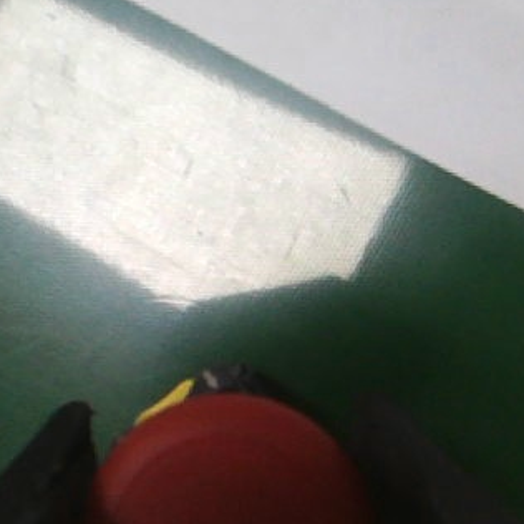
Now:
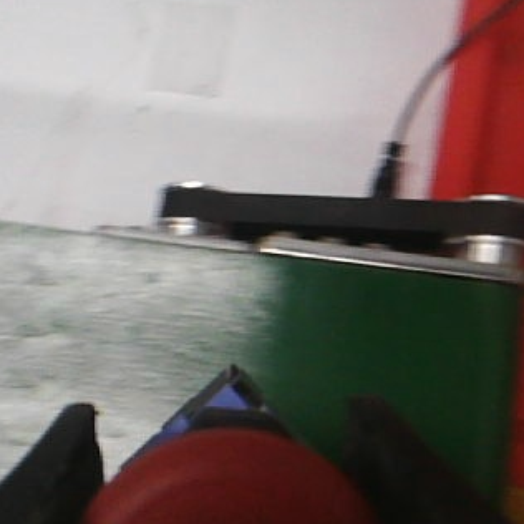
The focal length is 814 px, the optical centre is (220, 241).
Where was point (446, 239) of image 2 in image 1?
out of view
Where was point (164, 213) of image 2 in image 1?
out of view
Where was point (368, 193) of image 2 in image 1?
out of view
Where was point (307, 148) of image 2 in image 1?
out of view
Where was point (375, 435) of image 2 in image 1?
on the gripper
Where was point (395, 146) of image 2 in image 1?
out of view
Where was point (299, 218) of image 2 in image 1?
out of view
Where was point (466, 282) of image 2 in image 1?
out of view
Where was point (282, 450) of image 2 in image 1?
on the gripper
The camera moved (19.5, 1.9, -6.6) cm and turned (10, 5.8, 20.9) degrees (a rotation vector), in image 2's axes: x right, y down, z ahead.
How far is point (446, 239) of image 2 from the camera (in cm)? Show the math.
In image 1: out of view, so can't triangulate
Estimated depth ≈ 24.4 cm
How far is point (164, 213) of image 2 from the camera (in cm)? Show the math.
In image 1: out of view, so can't triangulate
Estimated depth ≈ 27.3 cm
